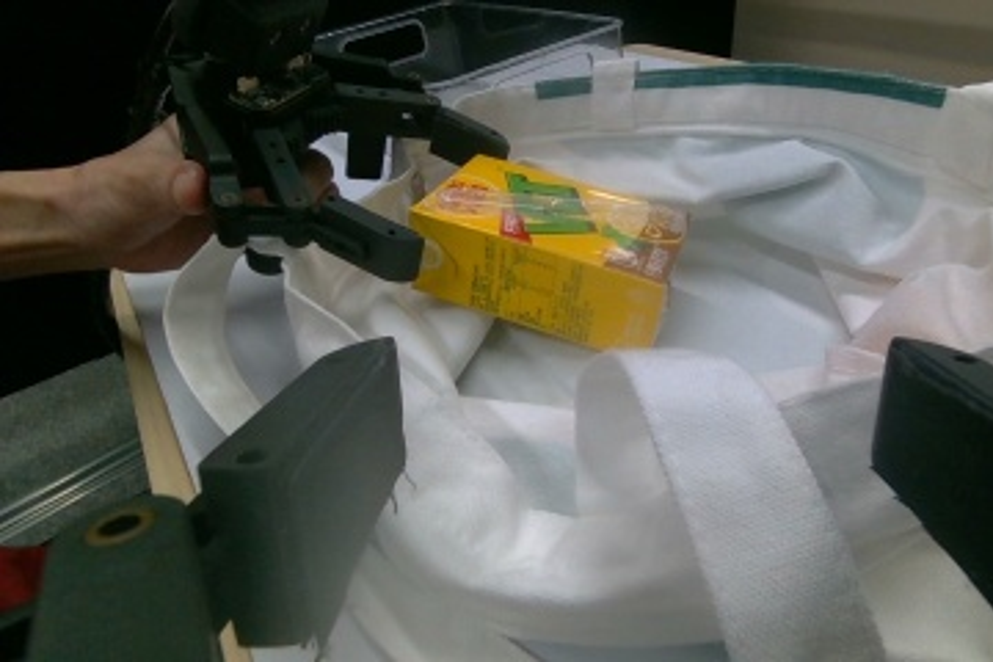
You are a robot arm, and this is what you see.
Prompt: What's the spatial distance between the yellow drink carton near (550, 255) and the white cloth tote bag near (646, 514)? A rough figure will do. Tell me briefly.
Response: Roughly 12 cm.

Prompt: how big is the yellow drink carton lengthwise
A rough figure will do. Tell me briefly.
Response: It measures roughly 10 cm.

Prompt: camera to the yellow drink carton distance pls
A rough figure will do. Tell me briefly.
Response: Roughly 23 cm.

